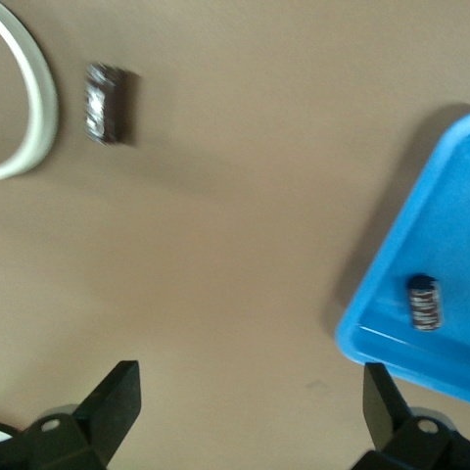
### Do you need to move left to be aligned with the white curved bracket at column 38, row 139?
yes

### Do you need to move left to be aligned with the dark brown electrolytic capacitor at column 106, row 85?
yes

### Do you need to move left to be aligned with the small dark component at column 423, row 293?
no

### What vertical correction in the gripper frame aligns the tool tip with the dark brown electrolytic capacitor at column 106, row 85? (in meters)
up: 0.173

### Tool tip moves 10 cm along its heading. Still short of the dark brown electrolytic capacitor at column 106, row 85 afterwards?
yes

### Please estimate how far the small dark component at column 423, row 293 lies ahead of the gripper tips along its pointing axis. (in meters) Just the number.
0.187

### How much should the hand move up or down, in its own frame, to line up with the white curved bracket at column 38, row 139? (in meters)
up: 0.135

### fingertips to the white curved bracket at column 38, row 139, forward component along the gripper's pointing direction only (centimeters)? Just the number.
18.3

